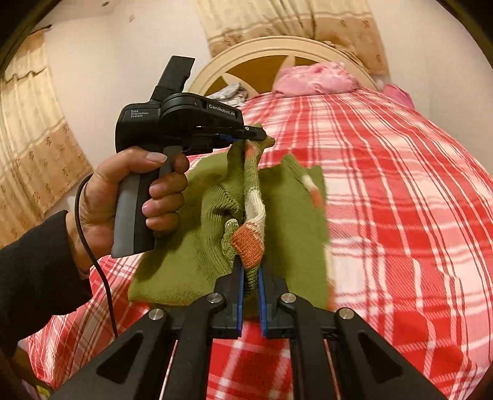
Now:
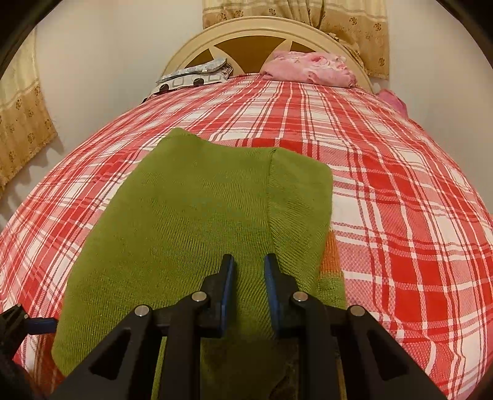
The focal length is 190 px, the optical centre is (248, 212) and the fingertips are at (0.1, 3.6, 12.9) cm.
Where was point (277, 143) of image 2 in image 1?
[290, 151]
